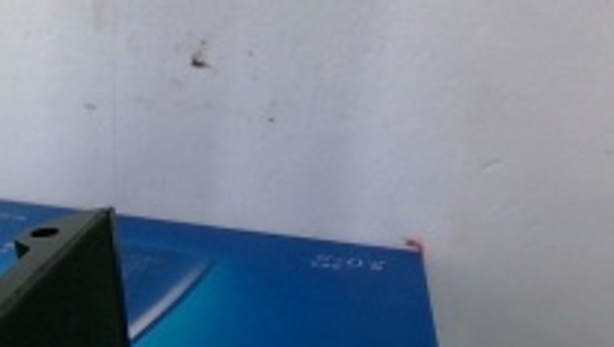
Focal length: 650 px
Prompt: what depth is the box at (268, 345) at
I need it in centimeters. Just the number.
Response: 20.4

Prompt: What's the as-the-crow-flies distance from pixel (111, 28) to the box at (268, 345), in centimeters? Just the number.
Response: 17.5

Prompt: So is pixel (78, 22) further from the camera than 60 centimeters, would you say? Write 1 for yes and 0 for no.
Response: 0

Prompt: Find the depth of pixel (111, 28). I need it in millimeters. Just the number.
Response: 304

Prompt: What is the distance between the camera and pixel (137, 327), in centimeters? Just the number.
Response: 20.8

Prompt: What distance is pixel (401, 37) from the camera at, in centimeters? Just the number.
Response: 29.2

